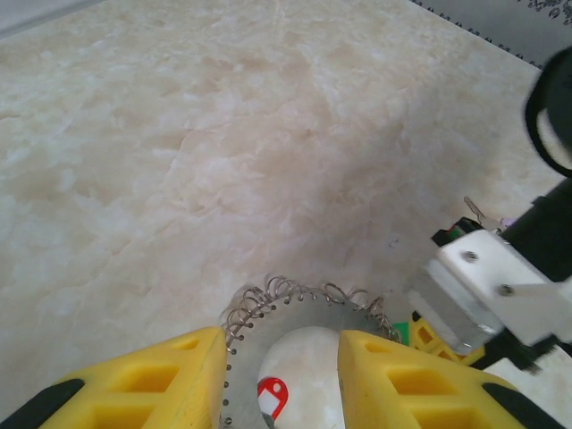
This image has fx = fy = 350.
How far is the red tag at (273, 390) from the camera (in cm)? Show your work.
Physical size ≈ 2.3 cm
Opposite edges: (262, 408), (281, 379)
Size in the image = sqrt((281 - 262)^2 + (408 - 379)^2) = 35 px
Distance from the camera = focal length * physical size / size in the image = 350 * 2.3 / 35 = 23.0 cm
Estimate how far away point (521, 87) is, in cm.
50.4
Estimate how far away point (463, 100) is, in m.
0.47
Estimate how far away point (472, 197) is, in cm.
37.9
